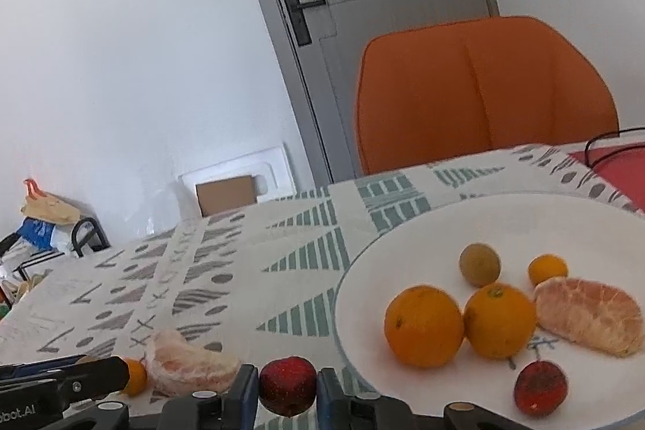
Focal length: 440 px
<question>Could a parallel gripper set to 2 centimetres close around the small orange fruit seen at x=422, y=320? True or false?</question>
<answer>False.</answer>
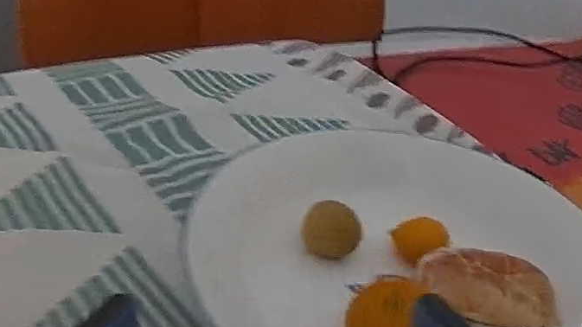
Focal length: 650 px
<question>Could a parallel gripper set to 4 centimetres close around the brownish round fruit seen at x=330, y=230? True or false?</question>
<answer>True.</answer>
